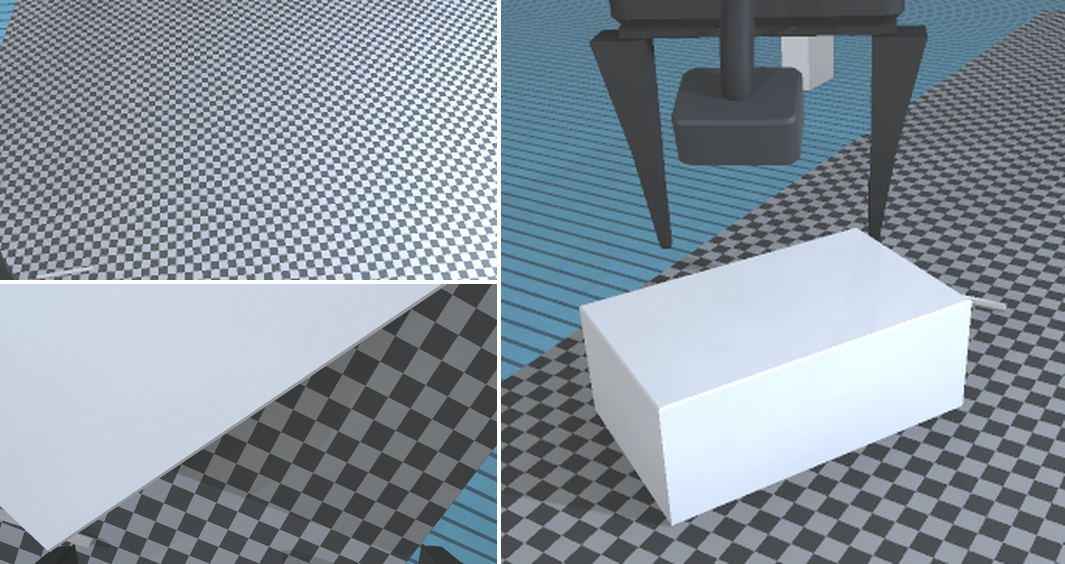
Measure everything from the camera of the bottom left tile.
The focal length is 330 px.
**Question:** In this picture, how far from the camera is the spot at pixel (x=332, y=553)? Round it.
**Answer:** From the lens, the spot at pixel (x=332, y=553) is about 15 centimetres away.

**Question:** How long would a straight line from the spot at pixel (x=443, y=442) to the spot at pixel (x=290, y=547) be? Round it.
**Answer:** From the spot at pixel (x=443, y=442) to the spot at pixel (x=290, y=547) it is 8 centimetres.

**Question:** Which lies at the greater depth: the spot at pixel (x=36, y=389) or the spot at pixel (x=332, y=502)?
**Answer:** Depth comparison of the spot at pixel (x=36, y=389) and the spot at pixel (x=332, y=502): the farther is the spot at pixel (x=332, y=502).

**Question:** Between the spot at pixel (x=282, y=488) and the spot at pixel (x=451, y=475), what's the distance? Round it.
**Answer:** The distance of the spot at pixel (x=282, y=488) from the spot at pixel (x=451, y=475) is about 7 centimetres.

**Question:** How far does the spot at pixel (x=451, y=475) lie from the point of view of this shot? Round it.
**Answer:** Looking through the camera, the spot at pixel (x=451, y=475) is about 13 centimetres away.

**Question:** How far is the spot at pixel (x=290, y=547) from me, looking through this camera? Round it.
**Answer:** The distance between the lens and the spot at pixel (x=290, y=547) is 15 centimetres.

